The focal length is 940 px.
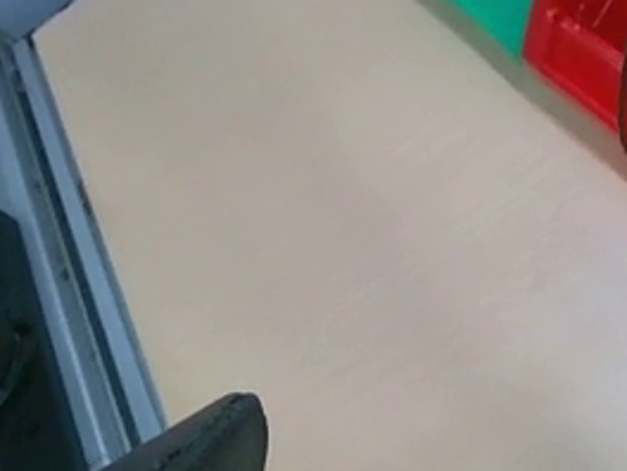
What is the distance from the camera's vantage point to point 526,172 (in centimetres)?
37.7

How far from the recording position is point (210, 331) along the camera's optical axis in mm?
420

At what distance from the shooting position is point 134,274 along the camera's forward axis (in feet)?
1.51

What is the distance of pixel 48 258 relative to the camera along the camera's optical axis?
49.1cm

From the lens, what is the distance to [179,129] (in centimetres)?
50.0

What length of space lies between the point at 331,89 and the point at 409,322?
139mm

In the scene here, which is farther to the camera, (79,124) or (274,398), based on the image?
(79,124)

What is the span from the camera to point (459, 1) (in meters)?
0.40

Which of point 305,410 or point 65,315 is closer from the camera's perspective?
point 305,410

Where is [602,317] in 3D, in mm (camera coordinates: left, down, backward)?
(-104, 29, -328)

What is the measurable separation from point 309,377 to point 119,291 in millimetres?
126

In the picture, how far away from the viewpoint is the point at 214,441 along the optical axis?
12.5 centimetres

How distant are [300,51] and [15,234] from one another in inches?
6.82

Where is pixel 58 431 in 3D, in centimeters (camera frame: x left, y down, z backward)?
(10.8, 8.5, -42.8)

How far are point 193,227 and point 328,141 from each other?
7.5cm

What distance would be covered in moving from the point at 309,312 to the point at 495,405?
0.318 feet

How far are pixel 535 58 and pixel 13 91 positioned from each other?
373 mm

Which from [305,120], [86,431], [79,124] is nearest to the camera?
[86,431]

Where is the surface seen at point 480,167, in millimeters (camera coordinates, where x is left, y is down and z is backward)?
(-70, -28, -390)

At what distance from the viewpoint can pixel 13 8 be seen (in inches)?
26.90

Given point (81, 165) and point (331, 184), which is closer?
point (331, 184)

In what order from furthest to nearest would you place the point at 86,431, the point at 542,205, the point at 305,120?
the point at 305,120 → the point at 86,431 → the point at 542,205

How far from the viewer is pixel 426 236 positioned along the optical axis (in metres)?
0.39
